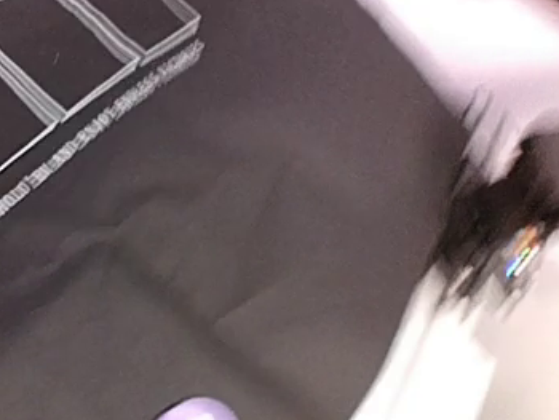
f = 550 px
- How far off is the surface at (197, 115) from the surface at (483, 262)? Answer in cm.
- approx. 29.6 cm
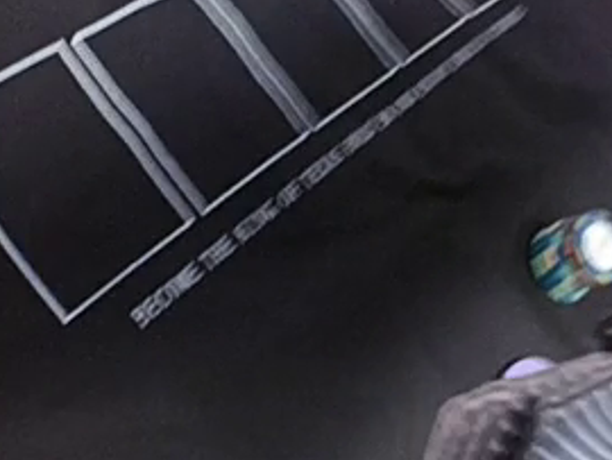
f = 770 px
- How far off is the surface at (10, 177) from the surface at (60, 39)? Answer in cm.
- approx. 6.8 cm
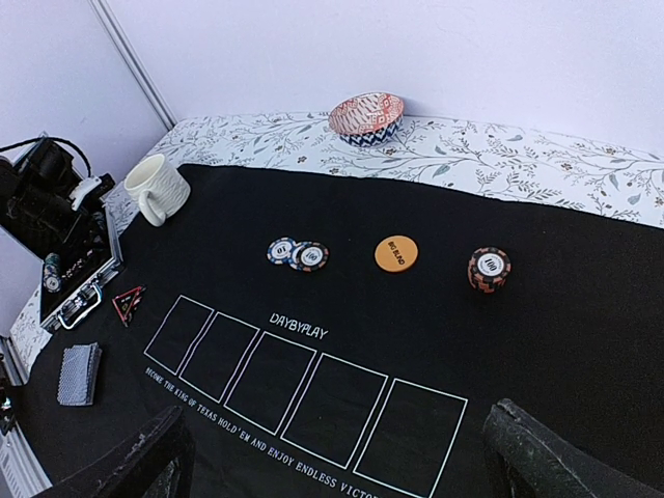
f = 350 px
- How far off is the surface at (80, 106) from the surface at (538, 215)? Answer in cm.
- approx. 94.7 cm
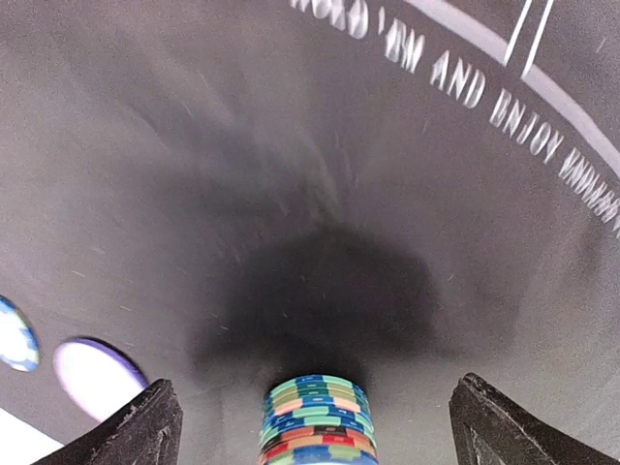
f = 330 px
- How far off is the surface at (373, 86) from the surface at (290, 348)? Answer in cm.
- approx. 8.5 cm
